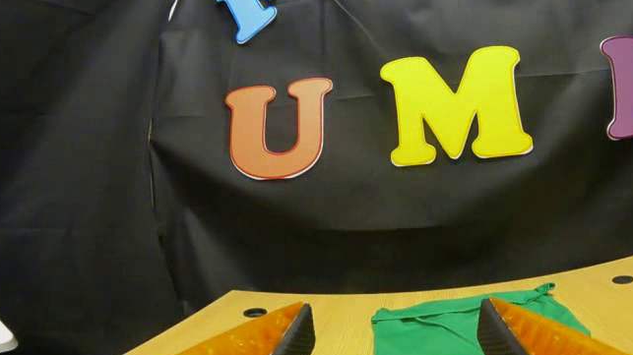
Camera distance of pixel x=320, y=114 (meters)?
About 0.752 m.

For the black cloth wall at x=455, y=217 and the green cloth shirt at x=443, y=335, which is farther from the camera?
The black cloth wall.

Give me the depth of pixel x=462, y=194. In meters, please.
About 0.639 m.

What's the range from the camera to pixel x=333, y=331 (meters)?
About 0.512 m.

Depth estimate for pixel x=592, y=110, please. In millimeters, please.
About 504 mm.

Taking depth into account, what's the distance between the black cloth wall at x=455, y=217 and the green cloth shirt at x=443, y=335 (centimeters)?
About 32.0 cm.

